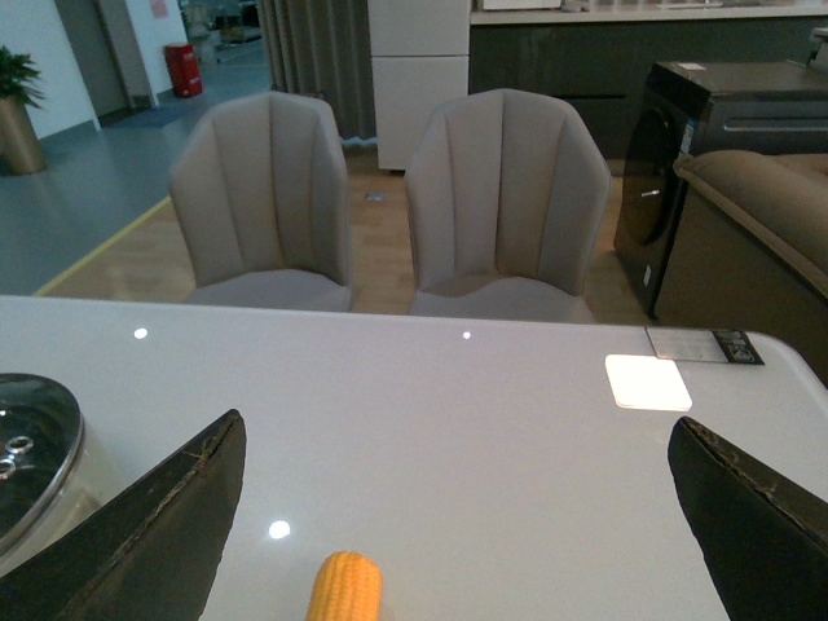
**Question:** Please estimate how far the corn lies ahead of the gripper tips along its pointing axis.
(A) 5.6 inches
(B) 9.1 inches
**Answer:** (A) 5.6 inches

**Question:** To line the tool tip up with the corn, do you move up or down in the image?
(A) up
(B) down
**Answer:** (B) down

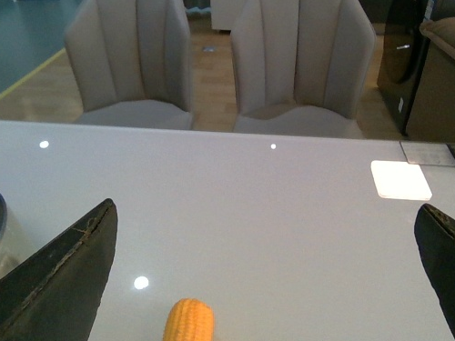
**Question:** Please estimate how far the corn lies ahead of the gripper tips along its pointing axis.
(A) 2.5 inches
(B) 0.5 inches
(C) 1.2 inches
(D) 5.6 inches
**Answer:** (D) 5.6 inches

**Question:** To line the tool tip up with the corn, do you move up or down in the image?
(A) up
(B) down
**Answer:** (B) down

